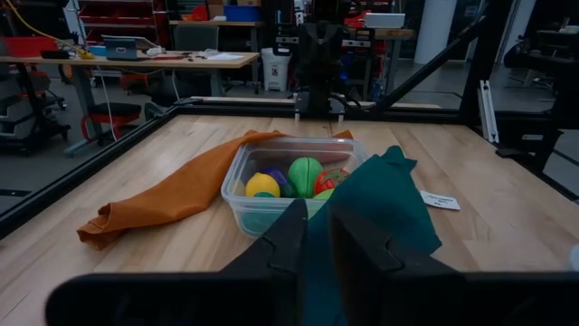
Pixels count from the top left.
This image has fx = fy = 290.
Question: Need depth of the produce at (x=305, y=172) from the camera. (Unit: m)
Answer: 0.399 meters

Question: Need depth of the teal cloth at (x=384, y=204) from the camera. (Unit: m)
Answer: 0.276 meters

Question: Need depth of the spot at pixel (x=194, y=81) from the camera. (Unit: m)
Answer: 2.698 meters

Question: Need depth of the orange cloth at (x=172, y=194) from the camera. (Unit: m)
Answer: 0.399 meters

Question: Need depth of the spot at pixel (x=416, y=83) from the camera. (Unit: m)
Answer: 0.687 meters

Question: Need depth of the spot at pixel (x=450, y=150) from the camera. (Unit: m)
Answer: 0.582 meters

